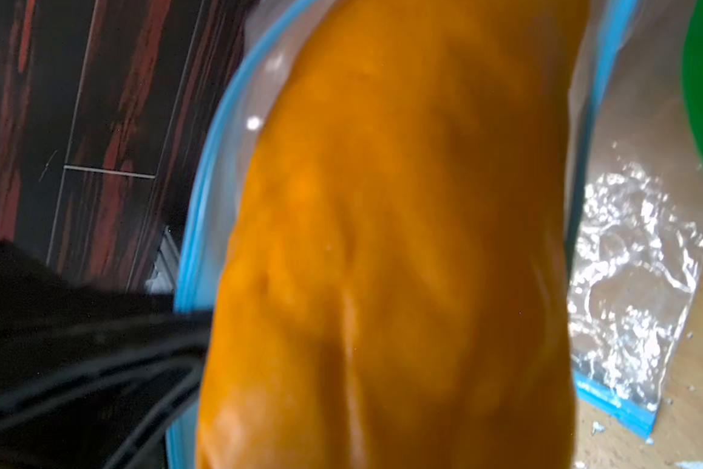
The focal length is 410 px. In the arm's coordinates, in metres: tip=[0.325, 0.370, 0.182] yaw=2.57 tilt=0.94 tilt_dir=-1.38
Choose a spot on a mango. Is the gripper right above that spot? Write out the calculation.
Mango: at (399, 222)
Where the gripper would land: (372, 436)
Offset right in the image ≈ 0.029 m
Offset up in the image ≈ 0.044 m
Image right, in the arm's axes = (cos(yaw), sin(yaw)) = (cos(2.57), sin(2.57)) = (-0.841, 0.541)
Image up, in the arm's axes = (-sin(yaw), cos(yaw)) = (-0.541, -0.841)
Move = offset right * image right + offset up * image up = 0.029 * (-0.841, 0.541) + 0.044 * (-0.541, -0.841) = (-0.048, -0.021) m
New position = tip + move = (0.325, 0.370) + (-0.048, -0.021) = (0.277, 0.349) m
Length of the move = sqrt((-0.048)^2 + (-0.021)^2) = 0.052 m
Lined up (within 0.02 m)? 0.052 >= 0.02, so no
